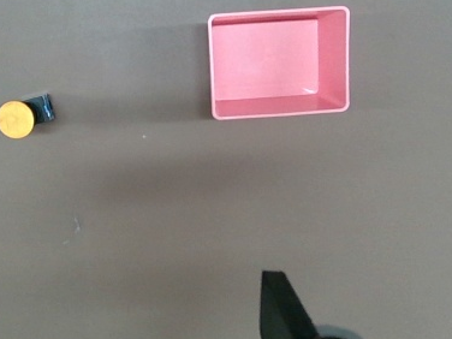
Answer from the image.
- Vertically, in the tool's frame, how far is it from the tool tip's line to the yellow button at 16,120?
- Should be 1.6 cm up.
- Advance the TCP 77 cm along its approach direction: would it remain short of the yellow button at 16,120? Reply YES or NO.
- NO
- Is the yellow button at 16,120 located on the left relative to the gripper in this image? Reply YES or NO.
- YES
